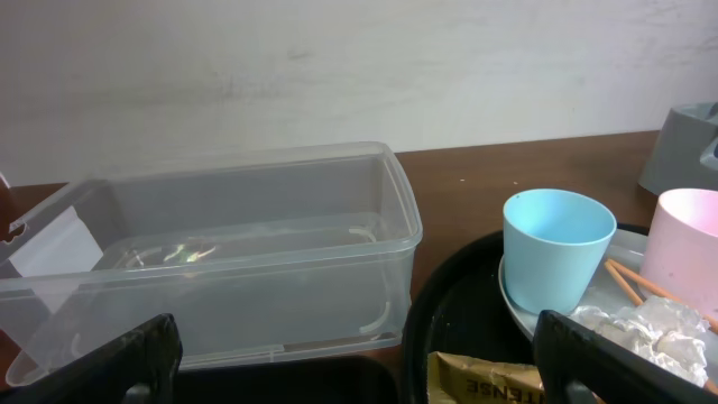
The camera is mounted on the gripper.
[request] how far are the fingertips from the pink cup?
A) 136.9 centimetres
B) 28.6 centimetres
C) 81.2 centimetres
D) 48.2 centimetres
[reply] B)
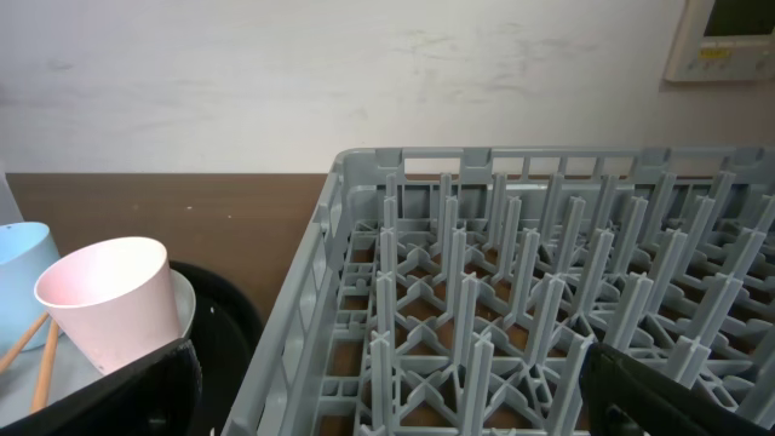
[request] how far are the fingertips from the pink cup?
A) 123.2 centimetres
B) 28.8 centimetres
C) 59.6 centimetres
[reply] B)
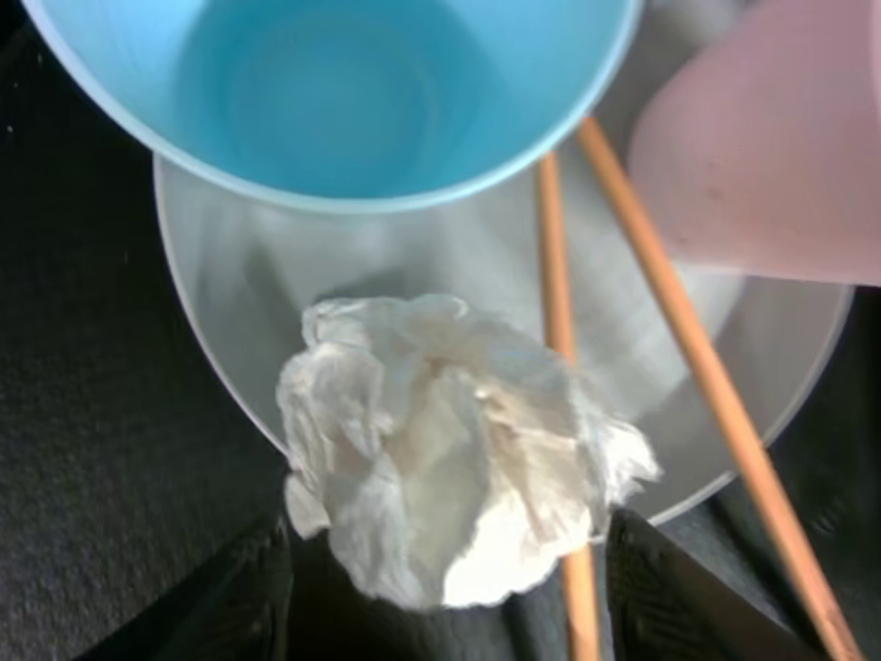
[request] how far are the fingertips from the white tissue?
[reply] 1.4 centimetres
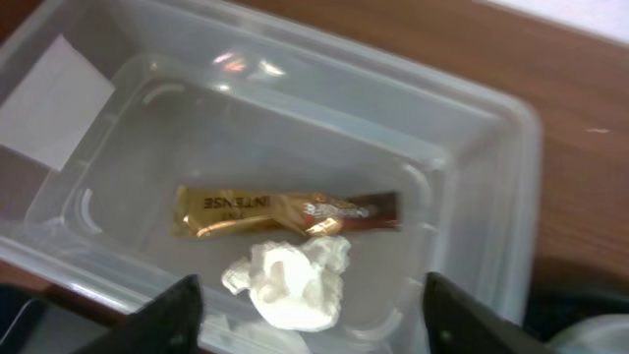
[request] how far are the fingertips from the brown-gold crinkled wrapper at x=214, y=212?
A) 25.1 centimetres
B) 17.2 centimetres
[reply] B)
